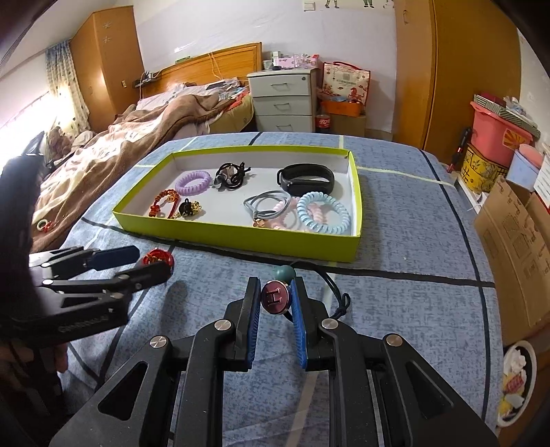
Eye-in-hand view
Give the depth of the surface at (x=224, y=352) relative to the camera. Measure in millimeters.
about 66 mm
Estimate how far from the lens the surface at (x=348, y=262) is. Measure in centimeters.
about 16.5 cm
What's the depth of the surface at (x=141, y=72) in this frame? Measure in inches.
about 59.0 in
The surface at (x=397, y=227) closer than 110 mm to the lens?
no
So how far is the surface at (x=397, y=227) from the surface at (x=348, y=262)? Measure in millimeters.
about 72 mm
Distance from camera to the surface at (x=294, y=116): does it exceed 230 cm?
no
